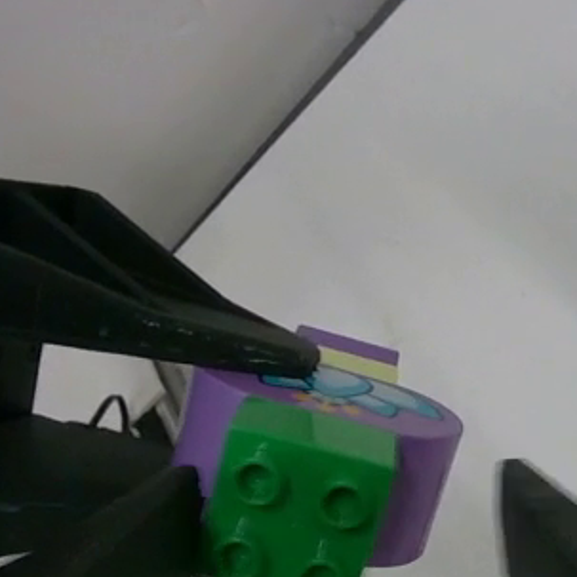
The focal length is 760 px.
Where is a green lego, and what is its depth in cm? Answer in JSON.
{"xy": [299, 499], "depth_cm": 14.0}
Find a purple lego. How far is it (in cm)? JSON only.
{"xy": [425, 431], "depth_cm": 16.4}
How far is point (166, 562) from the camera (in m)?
0.124
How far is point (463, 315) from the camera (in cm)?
54.4
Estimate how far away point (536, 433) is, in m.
0.485
